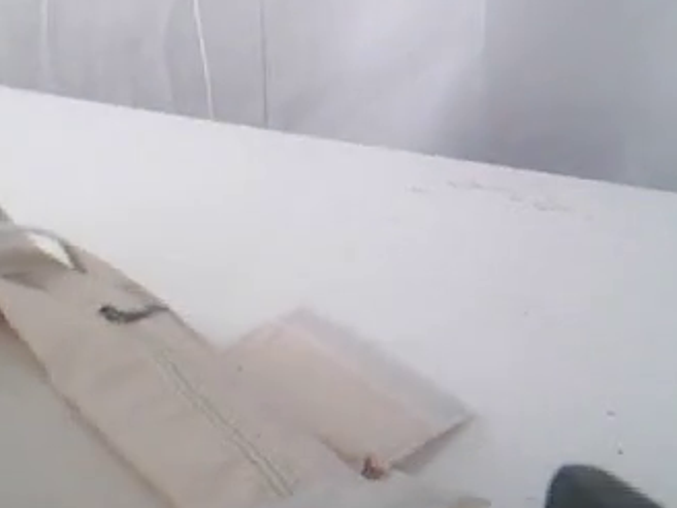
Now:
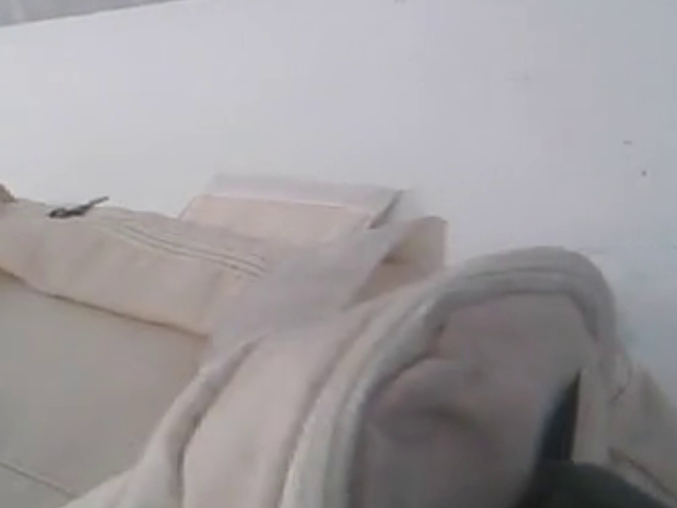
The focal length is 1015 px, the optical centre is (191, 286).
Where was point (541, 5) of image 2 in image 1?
[556, 238]
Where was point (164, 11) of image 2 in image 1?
[188, 124]
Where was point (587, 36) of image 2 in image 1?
[594, 284]
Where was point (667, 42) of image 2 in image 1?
[671, 316]
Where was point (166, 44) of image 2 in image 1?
[181, 159]
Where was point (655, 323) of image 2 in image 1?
out of view
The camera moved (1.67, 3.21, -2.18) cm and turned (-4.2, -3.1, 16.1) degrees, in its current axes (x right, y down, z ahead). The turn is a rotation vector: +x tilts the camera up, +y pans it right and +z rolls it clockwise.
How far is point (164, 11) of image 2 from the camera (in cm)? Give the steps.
Match in image 1: (188, 124)
Lens distortion: small
With the camera's turn undone = (188, 124) rotated by (4.2, 3.1, -16.1) degrees = (187, 47)
Disparity in y = 47 - 11 = 36 px
Pixels from centre = 47 - 286 = -239 px
Depth = (focal length * move down - pixels from centre * move ahead) / disparity = (1015 * 3.21 - (-239) * (-2.18)) / 36 = (3258.15 - 521.02) / 36 = 2737.13 / 36 = 76.0 cm
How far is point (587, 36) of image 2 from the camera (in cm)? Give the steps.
Match in image 1: (594, 284)
Lens distortion: small
With the camera's turn undone = (594, 284) rotated by (4.2, 3.1, -16.1) degrees = (634, 86)
Disparity in y = 86 - 36 = 50 px
Pixels from centre = 86 - 286 = -200 px
Depth = (focal length * move down - pixels from centre * move ahead) / disparity = (1015 * 3.21 - (-200) * (-2.18)) / 50 = (3258.15 - 436) / 50 = 2822.15 / 50 = 56.4 cm
